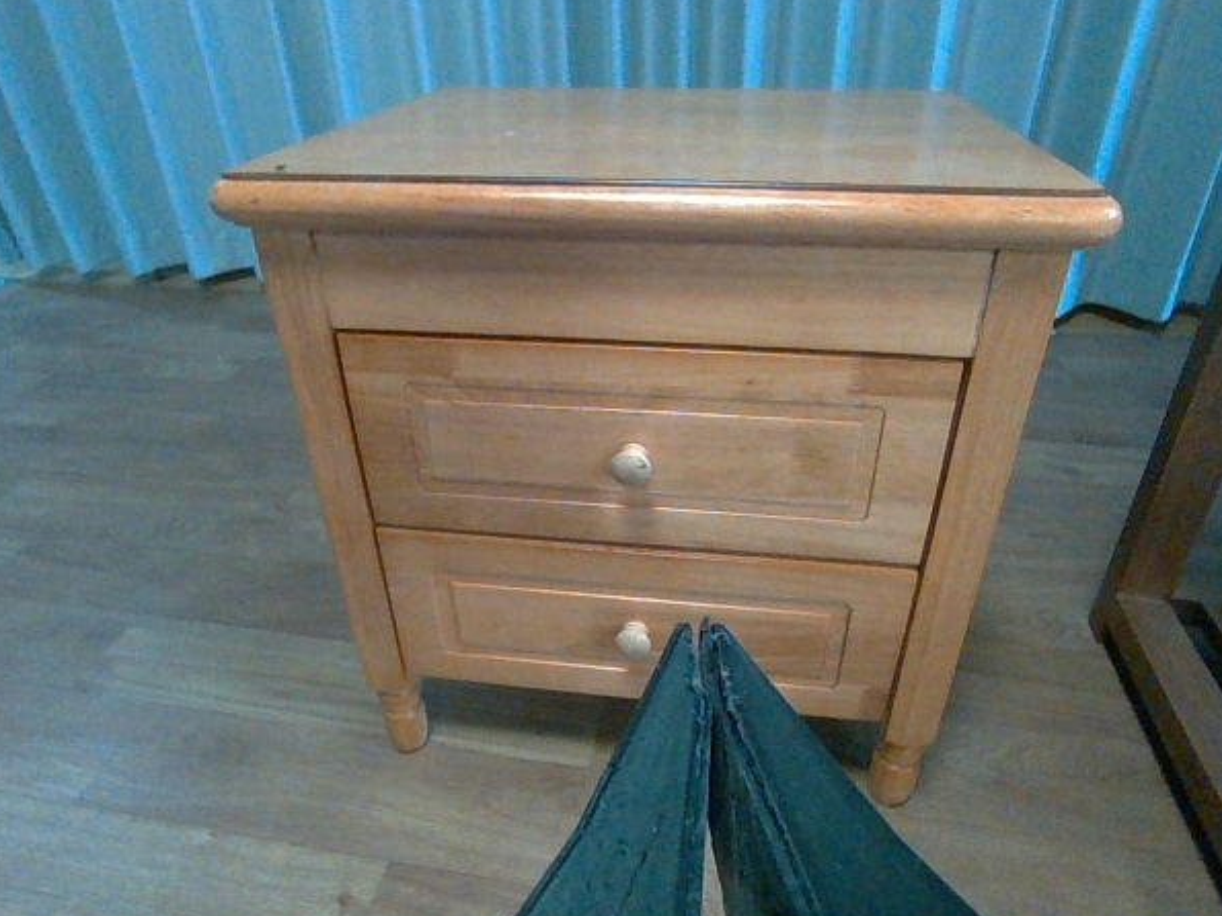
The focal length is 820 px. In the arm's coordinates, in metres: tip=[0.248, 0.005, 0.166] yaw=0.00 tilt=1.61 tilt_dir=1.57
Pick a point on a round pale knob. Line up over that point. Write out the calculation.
Round pale knob: pixel (633, 463)
Going straight down, the gripper lands: below the picture
Offset right in the picture ≈ -0.002 m
Offset up in the picture ≈ 0.365 m
Picture right, in the arm's axes = (cos(yaw), sin(yaw)) = (cos(0.00), sin(0.00)) = (1.000, 0.000)
Picture up, in the arm's axes = (-sin(yaw), cos(yaw)) = (0.000, 1.000)
Move = offset right · picture right + offset up · picture up = -0.002 · (1.000, 0.000) + 0.365 · (0.000, 1.000) = (-0.002, 0.365) m
Target = tip + move = (0.248, 0.005) + (-0.002, 0.365) = (0.246, 0.370) m
Distance to move = √((-0.002)² + 0.365²) = 0.365 m
Already lined up (within 0.02 m)? 0.365 ≥ 0.02, so no
